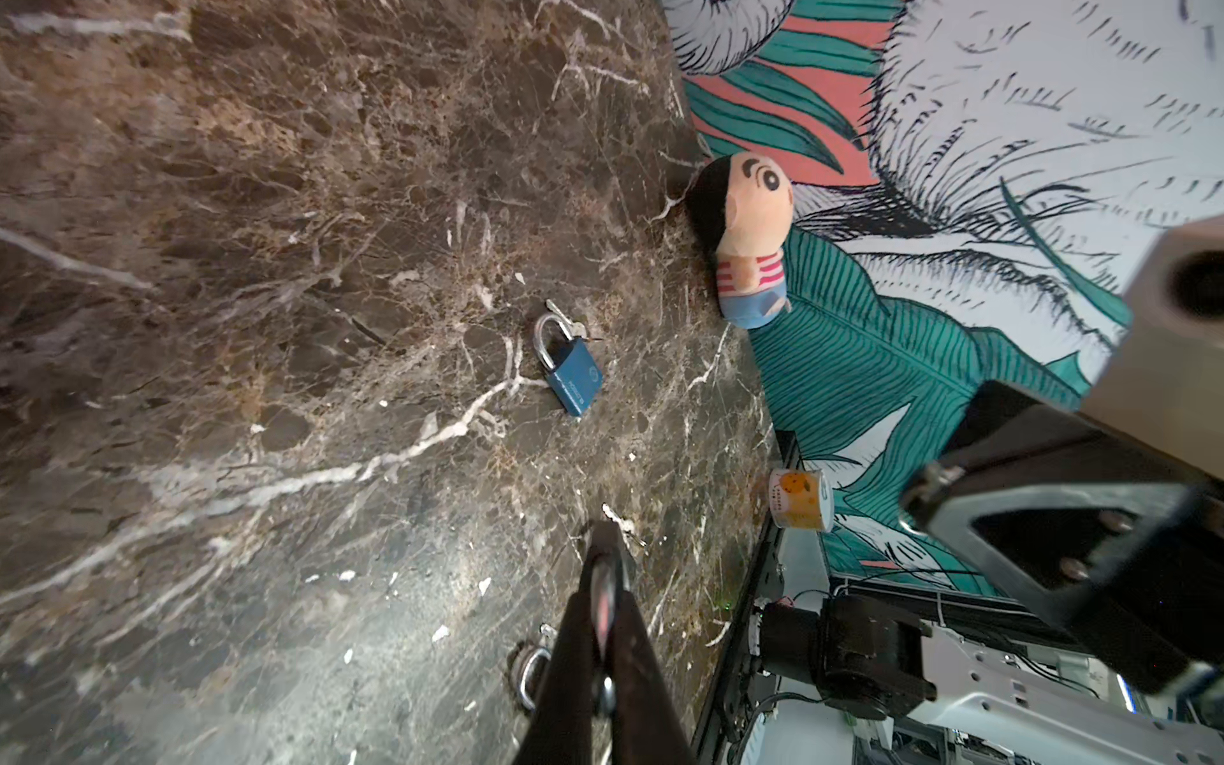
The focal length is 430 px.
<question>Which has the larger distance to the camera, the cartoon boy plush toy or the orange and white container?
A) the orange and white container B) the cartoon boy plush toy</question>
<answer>A</answer>
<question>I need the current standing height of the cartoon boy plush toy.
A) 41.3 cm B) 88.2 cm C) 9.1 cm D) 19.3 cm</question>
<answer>C</answer>
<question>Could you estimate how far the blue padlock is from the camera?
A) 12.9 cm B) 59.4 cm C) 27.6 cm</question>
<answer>C</answer>
